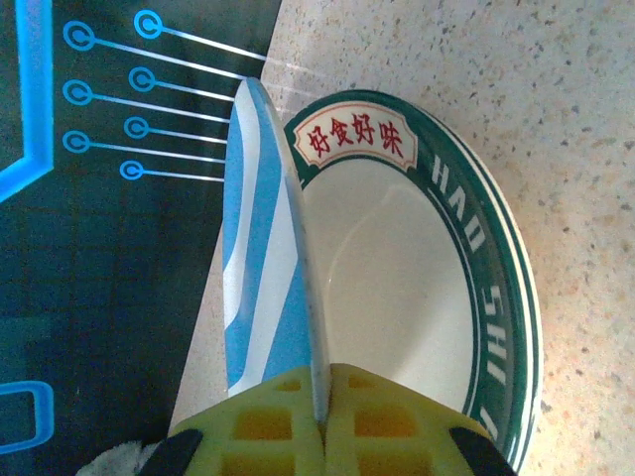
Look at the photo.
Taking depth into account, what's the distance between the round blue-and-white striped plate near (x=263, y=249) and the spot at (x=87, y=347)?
13.8 in
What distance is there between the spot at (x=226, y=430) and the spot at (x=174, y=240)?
13.1 in
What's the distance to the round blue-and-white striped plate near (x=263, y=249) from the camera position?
6.2 in
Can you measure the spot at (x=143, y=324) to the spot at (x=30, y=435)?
8.2 in
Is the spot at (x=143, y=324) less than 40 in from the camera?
yes
